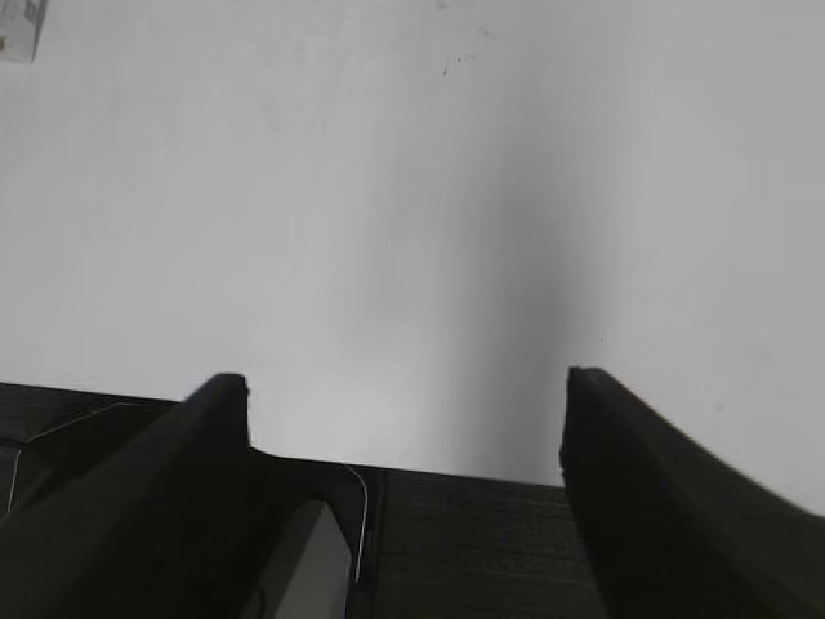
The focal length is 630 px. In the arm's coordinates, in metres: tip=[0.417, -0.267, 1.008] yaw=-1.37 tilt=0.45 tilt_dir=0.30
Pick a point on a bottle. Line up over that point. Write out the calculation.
Bottle: pixel (19, 31)
Going straight down, the gripper lands at: (422, 341)
Gap right in the image ≈ -0.215 m
Gap up in the image ≈ 0.170 m
Image right, in the arm's axes = (cos(yaw), sin(yaw)) = (cos(-1.37), sin(-1.37)) = (0.199, -0.980)
Image up, in the arm's axes = (-sin(yaw), cos(yaw)) = (0.980, 0.199)
Move = gap right * image right + gap up * image up = -0.215 * (0.199, -0.980) + 0.170 * (0.980, 0.199) = (0.124, 0.245) m
Goal = tip + move = (0.417, -0.267) + (0.124, 0.245) = (0.541, -0.022) m
Length of the move = sqrt(0.124^2 + 0.245^2) = 0.275 m
Already lined up (within 0.02 m)? 0.275 >= 0.02, so no
